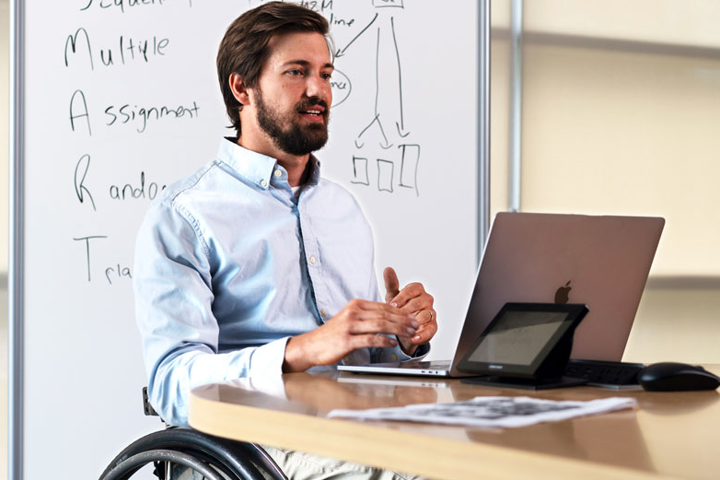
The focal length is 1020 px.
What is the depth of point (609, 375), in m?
1.170
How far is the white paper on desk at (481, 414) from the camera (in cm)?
86.9
